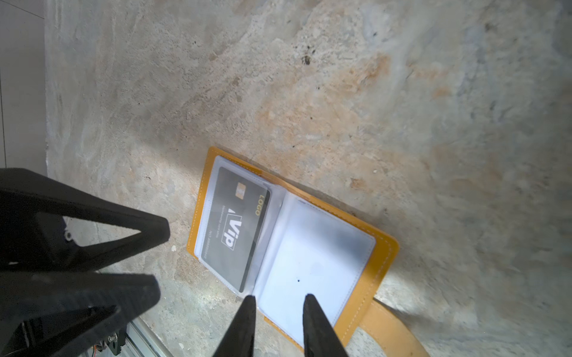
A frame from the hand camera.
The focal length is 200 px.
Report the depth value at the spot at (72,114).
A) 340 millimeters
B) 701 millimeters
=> A
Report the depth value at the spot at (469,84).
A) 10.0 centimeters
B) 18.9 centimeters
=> A
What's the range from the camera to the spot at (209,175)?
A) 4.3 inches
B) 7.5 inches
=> B
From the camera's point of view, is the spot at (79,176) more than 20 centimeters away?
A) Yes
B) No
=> A
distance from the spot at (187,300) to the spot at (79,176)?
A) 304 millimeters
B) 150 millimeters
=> A
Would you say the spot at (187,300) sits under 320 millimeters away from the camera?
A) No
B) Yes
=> B
